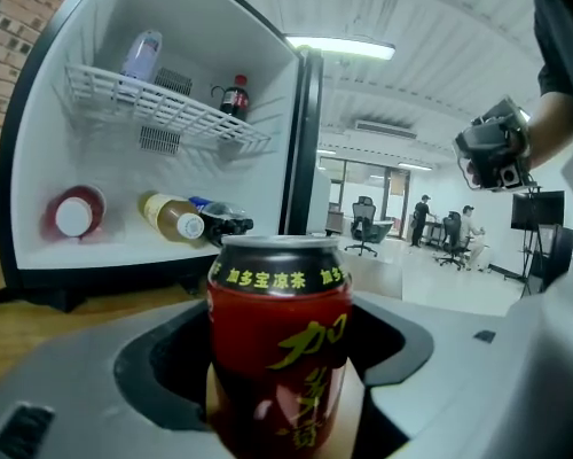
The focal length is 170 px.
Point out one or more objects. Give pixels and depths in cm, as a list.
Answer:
- fridge (158, 149): 30.2 cm

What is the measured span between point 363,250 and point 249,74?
3773 millimetres

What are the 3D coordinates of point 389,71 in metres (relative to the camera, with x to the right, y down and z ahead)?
(1.618, -2.327, 1.806)

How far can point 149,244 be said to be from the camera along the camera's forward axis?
19.5 cm

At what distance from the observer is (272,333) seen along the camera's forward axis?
70mm

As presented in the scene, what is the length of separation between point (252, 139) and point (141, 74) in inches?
9.63

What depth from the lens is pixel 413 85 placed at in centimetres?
193.3

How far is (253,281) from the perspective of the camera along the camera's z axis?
0.242 ft

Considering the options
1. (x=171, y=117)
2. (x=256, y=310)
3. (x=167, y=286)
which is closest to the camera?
(x=256, y=310)

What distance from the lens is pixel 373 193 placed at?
4.583 metres

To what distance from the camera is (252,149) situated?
36.2 cm

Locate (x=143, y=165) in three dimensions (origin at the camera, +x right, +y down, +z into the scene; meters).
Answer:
(-0.307, -0.132, 0.287)

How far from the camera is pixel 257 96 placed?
1.140 ft

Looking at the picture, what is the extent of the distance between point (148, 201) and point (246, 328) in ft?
0.912

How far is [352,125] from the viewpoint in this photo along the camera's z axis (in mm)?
3480

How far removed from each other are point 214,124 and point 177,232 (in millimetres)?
214

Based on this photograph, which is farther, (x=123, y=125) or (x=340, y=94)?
(x=340, y=94)

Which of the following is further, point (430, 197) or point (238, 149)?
point (430, 197)
